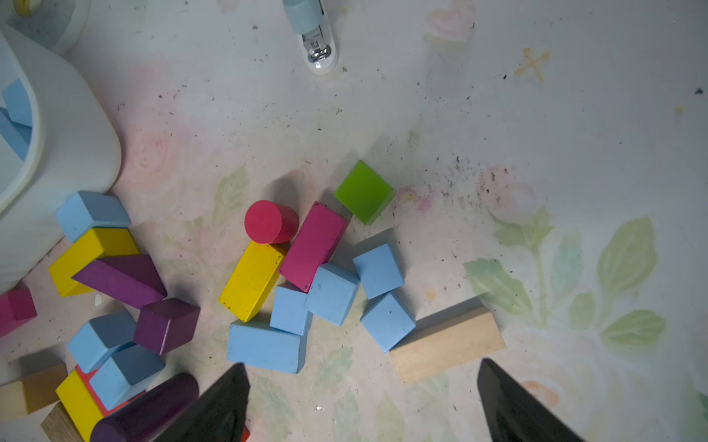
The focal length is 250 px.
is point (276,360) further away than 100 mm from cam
Yep

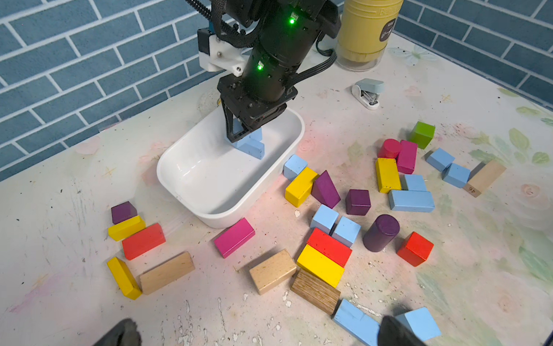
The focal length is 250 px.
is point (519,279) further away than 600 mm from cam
Nope

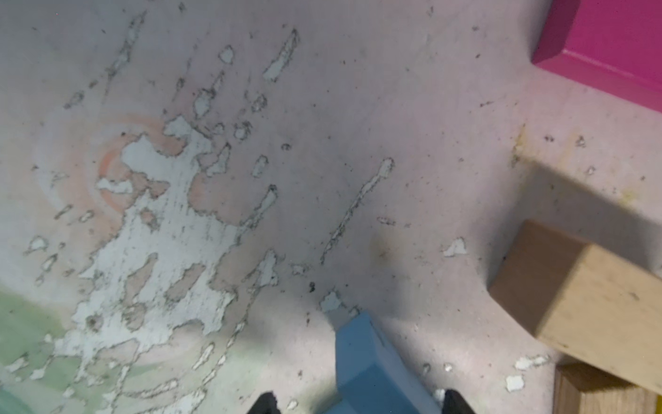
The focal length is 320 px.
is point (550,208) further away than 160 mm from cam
Nope

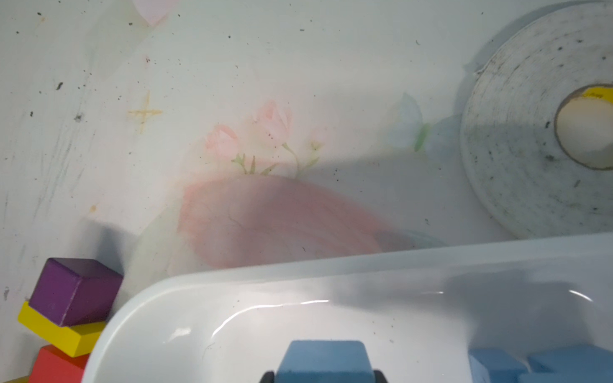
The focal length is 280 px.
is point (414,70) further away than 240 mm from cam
Nope

